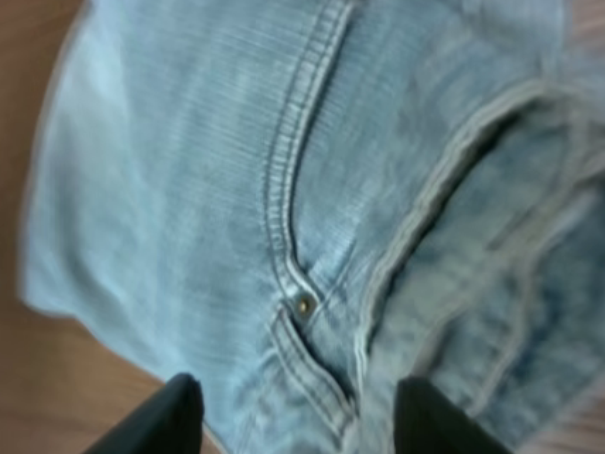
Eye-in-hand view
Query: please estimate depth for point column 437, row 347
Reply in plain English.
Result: Somewhere near 197 mm.
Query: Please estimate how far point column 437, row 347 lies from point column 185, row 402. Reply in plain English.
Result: 141 mm or so.
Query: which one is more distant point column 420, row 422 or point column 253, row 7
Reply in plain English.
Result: The more distant is point column 253, row 7.
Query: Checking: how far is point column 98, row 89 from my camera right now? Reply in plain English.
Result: 285 mm.
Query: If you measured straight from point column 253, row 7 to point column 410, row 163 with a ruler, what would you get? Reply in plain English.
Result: About 114 mm.
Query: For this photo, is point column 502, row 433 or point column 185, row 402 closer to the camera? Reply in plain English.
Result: The nearer one is point column 185, row 402.
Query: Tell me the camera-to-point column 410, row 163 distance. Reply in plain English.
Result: I'd estimate 199 mm.
